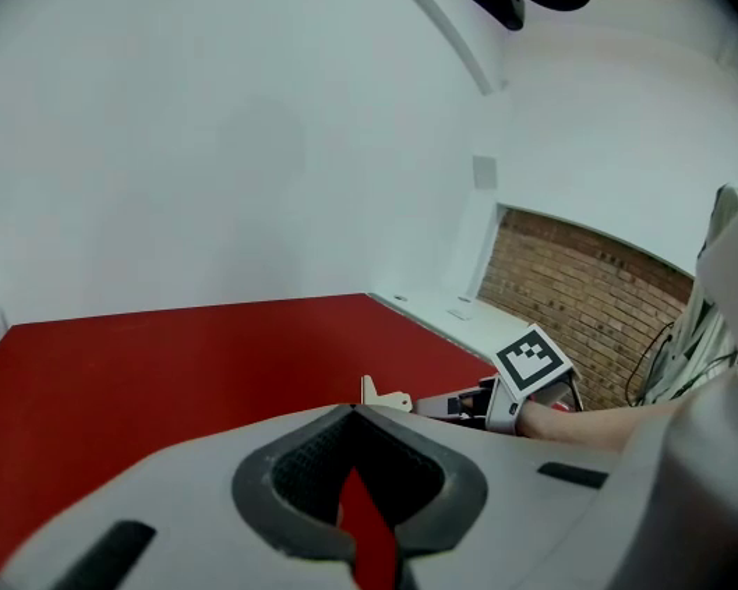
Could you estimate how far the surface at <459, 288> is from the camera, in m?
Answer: 1.447 metres, roughly.
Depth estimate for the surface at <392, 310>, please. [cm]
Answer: Depth: 79.6 centimetres.
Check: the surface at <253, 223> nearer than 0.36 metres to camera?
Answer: no
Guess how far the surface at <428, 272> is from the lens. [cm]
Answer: 123.3 centimetres from the camera.
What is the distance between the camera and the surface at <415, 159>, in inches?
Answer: Approximately 31.9 inches.
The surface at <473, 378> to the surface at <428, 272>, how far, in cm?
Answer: The distance is about 82.9 centimetres.
